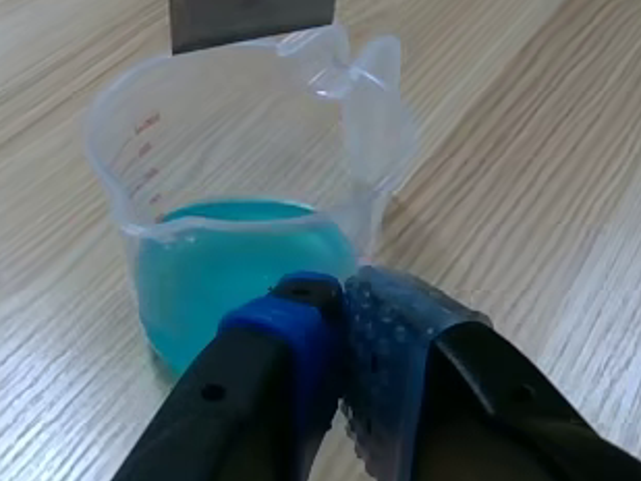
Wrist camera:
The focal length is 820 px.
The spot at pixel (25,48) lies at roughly 42.1 centimetres from the camera.
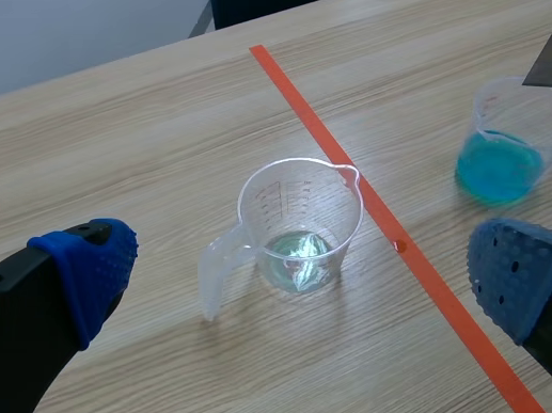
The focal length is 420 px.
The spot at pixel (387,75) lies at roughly 53.4 centimetres from the camera.
